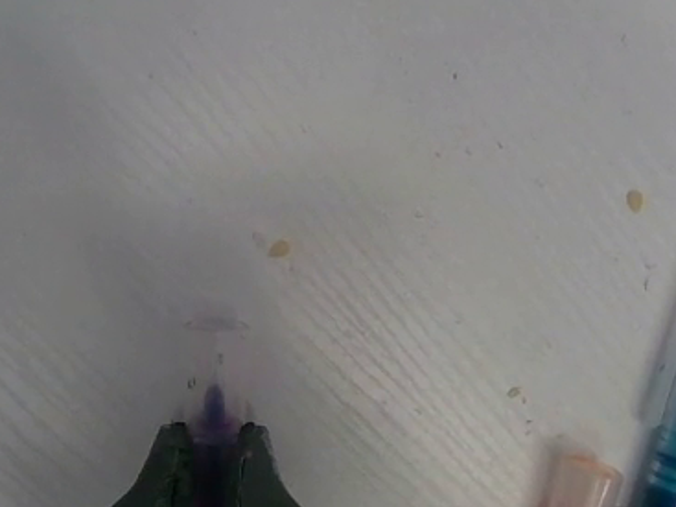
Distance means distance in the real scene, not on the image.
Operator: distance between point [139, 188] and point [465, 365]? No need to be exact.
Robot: The distance from point [139, 188] to point [465, 365] is 8 centimetres.
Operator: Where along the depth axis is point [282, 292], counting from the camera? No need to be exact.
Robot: Seen from the camera, point [282, 292] lies at a depth of 15 centimetres.
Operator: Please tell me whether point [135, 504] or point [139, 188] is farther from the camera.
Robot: Given point [135, 504] and point [139, 188], the farther one from the lens is point [139, 188].
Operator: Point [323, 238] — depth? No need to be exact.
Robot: As far as I can tell, point [323, 238] is 15 centimetres from the camera.
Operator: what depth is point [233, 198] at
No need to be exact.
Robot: The estimated depth of point [233, 198] from the camera is 15 centimetres.
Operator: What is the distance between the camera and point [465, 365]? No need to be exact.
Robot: The distance between the camera and point [465, 365] comes out to 16 centimetres.
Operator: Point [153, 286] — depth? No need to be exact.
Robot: In this image, the depth of point [153, 286] is roughly 15 centimetres.
